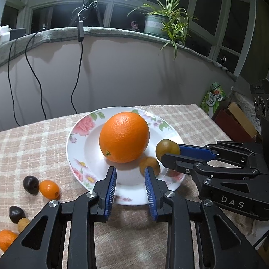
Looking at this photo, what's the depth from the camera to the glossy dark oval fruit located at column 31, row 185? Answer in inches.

I'd estimate 4.4 inches.

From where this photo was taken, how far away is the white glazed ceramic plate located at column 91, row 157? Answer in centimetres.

Around 16.9 centimetres.

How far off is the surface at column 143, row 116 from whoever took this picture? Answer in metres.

It's about 0.238 metres away.

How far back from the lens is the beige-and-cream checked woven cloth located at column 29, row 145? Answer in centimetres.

Approximately 16.8 centimetres.

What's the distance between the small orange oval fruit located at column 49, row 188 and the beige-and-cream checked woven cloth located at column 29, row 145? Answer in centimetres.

It comes to 10.9 centimetres.

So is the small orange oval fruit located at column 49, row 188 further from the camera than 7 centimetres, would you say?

Yep

